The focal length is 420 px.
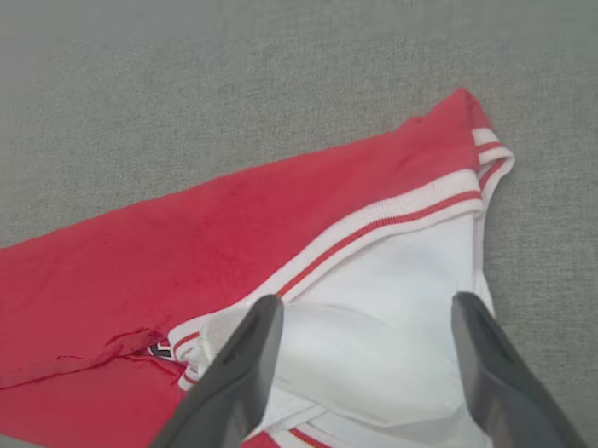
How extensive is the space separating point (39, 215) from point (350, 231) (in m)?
0.258

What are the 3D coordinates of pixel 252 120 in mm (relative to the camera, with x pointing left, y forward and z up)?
(25, 237, 56)

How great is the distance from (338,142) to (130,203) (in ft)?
0.463

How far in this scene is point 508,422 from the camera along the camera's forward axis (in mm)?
67

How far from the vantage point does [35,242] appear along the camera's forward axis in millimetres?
307

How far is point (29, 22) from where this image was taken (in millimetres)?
448

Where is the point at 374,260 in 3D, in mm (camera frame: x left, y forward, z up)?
(-29, 159, -14)

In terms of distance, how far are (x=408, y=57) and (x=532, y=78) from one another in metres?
0.059

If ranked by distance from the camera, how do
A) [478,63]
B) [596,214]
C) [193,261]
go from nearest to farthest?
[596,214] → [478,63] → [193,261]

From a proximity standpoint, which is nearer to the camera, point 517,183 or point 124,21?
point 517,183

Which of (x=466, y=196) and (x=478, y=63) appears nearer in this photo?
(x=466, y=196)

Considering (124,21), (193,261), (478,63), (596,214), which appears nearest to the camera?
(596,214)

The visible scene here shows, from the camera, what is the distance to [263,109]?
0.235 meters

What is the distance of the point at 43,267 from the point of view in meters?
0.296

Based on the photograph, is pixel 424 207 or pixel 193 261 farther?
pixel 193 261

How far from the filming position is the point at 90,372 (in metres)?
0.258

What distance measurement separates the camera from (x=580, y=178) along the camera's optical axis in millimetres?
147

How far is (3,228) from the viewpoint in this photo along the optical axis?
348 mm

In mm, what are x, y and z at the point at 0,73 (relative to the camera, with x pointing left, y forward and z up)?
(282, 439, 143)

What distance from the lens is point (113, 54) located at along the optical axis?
33.2cm

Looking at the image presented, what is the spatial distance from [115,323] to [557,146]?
24.0 cm

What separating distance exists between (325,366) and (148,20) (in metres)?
0.283

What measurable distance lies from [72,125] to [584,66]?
1.080ft
